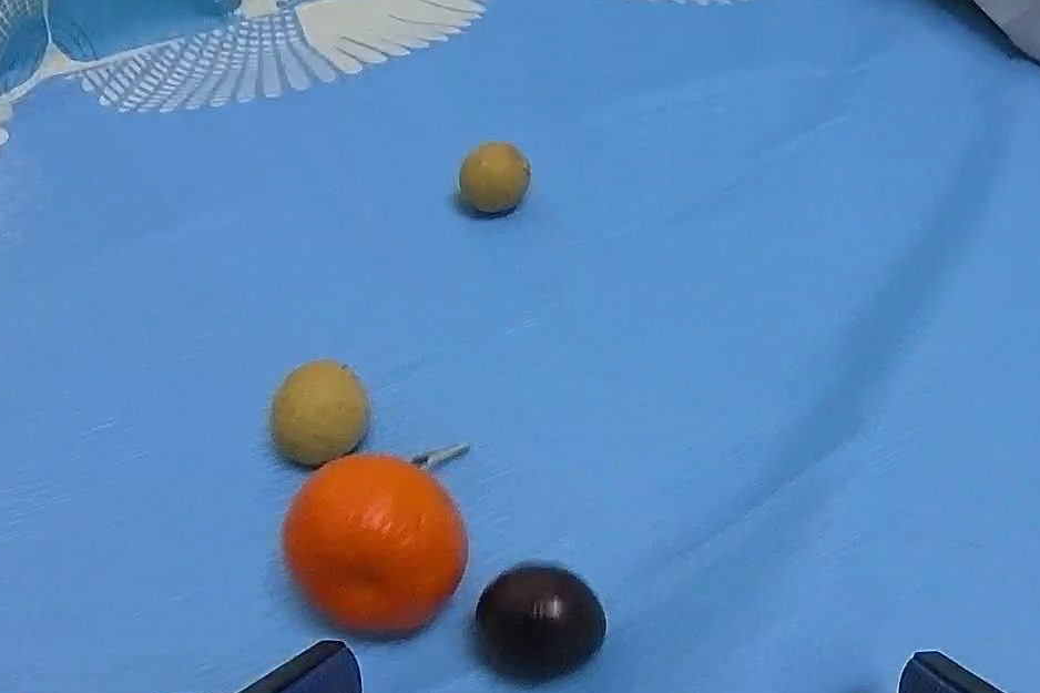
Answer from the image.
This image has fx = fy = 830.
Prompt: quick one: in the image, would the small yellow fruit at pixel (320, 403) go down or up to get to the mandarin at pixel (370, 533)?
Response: down

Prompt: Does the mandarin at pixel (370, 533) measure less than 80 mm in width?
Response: yes

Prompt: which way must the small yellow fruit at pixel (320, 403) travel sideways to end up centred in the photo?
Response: right

